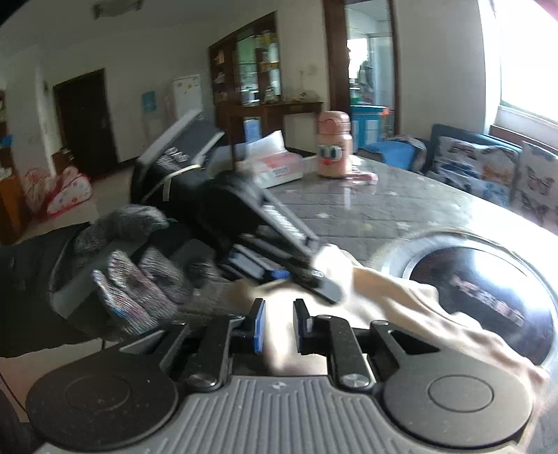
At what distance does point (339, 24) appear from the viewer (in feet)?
6.449

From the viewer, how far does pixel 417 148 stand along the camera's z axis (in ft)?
4.868

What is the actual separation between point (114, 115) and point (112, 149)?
0.643 metres

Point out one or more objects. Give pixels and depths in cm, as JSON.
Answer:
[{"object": "tissue box", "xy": [276, 166], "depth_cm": 52.3}, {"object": "pink bottle", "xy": [334, 148], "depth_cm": 52.8}]

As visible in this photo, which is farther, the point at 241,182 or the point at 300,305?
the point at 241,182

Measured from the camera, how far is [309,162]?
68.6 cm

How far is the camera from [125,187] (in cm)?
310.3

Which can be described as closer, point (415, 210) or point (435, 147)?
point (415, 210)

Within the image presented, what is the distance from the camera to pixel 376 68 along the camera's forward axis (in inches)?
129.57

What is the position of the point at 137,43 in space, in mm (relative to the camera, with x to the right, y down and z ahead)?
(-2591, -3617, 3139)

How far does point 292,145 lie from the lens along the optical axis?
126.19 inches

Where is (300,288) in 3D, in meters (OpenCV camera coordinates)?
(0.017, 0.038, 0.210)

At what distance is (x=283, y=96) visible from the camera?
114.32 inches

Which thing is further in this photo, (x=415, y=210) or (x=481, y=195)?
(x=481, y=195)

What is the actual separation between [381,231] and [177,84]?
468.0 cm

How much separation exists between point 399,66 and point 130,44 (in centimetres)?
451.7

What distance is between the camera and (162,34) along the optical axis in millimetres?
3273

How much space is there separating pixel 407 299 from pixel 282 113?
2.757 m
